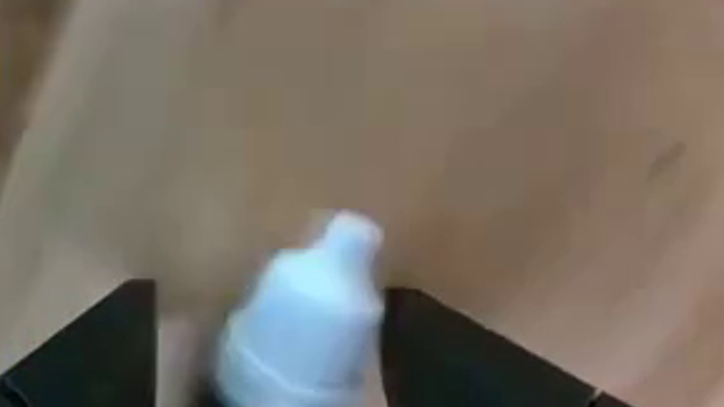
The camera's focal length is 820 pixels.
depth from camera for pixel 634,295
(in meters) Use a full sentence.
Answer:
Pixel 634,295 is at a depth of 0.112 meters.
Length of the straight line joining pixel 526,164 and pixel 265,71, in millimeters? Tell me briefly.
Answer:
Straight-line distance, pixel 526,164 to pixel 265,71: 34 millimeters.
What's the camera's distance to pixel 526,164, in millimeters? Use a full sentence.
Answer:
From the lens, pixel 526,164 is about 104 millimeters away.
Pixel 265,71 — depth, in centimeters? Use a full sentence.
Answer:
Along the camera's viewing axis, pixel 265,71 is 9.7 centimeters out.
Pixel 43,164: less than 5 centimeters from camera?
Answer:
No
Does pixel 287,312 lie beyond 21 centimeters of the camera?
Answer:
No
